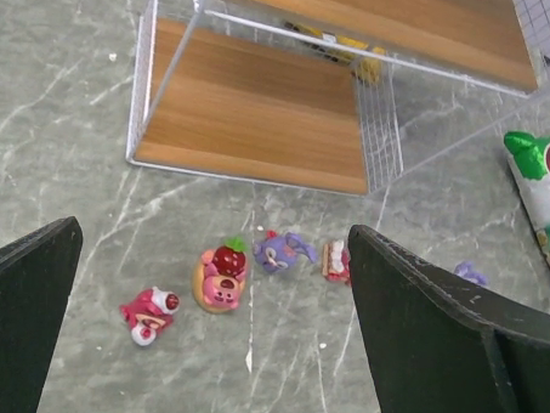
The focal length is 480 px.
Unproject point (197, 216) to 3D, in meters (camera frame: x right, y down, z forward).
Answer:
(-0.084, 0.011, 0.508)

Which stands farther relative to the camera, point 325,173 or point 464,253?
point 464,253

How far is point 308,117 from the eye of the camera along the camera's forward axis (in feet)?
1.985

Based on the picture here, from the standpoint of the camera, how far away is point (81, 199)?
1.499ft

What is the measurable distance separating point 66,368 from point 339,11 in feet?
1.208

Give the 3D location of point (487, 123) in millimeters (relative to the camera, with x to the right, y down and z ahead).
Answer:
(340, -135, 787)

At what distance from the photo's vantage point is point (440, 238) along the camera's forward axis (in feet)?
2.151

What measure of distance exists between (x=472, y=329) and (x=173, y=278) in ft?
1.391

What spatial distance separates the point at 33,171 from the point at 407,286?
1.424 ft

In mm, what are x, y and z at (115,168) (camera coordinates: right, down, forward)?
(-166, -40, 484)

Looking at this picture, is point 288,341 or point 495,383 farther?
point 288,341

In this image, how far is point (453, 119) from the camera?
75.2cm

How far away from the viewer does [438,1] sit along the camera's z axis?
38.9cm

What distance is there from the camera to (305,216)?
1.871 feet

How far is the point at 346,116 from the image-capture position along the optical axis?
635mm

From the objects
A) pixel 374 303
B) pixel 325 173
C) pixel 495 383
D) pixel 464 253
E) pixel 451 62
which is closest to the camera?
pixel 495 383

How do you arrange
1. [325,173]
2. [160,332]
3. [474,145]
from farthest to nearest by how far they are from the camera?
[474,145] → [325,173] → [160,332]

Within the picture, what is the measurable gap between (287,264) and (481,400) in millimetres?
414

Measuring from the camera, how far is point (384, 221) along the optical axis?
62.3 centimetres

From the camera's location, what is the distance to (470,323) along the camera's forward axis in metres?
0.078

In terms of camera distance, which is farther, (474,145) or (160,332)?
(474,145)

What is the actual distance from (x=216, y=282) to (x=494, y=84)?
29.6 centimetres

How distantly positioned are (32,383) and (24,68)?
1.481ft
